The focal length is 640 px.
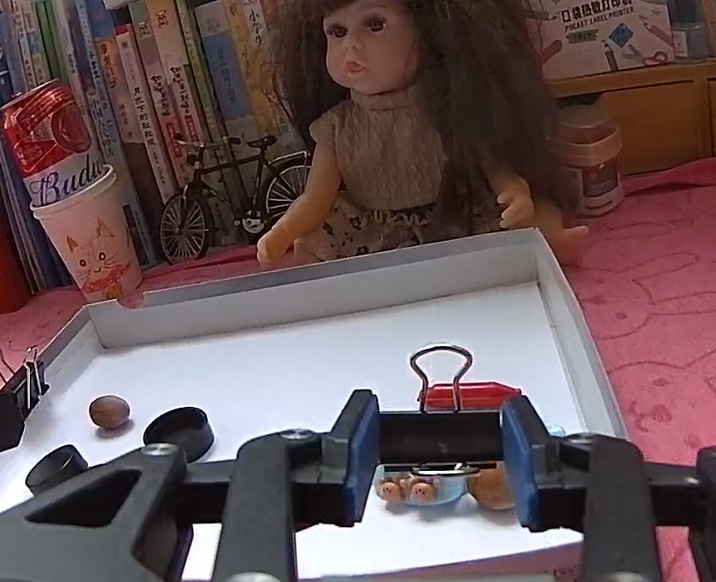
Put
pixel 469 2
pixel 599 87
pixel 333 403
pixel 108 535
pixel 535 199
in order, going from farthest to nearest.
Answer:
pixel 599 87
pixel 535 199
pixel 469 2
pixel 333 403
pixel 108 535

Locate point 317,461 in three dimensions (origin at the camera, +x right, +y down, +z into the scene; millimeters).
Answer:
(-7, 28, 102)

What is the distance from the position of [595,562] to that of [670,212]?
0.41m

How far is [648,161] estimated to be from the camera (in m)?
0.46

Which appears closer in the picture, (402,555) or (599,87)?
(402,555)

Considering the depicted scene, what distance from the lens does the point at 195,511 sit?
0.09 meters

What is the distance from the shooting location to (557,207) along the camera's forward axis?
0.41 m

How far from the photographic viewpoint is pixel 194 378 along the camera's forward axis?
0.36 meters

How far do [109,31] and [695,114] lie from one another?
50.2 cm

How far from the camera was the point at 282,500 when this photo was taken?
0.259ft

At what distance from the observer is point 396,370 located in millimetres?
321

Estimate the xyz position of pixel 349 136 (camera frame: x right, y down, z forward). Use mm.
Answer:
(-7, -105, 426)

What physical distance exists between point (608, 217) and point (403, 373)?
21.1 centimetres

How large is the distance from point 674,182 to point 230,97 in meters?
0.38

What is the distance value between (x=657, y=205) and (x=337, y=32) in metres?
0.26

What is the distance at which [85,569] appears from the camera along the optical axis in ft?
0.20

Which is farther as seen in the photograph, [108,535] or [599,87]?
[599,87]

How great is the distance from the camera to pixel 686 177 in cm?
44.4

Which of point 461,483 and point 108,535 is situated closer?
point 108,535

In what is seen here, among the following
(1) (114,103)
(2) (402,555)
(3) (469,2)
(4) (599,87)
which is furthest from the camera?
(1) (114,103)

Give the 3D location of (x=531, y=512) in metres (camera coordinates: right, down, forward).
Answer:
(0.026, 0.034, 0.091)

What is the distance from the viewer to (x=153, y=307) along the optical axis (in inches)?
16.05

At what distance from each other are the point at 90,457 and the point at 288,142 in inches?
12.56
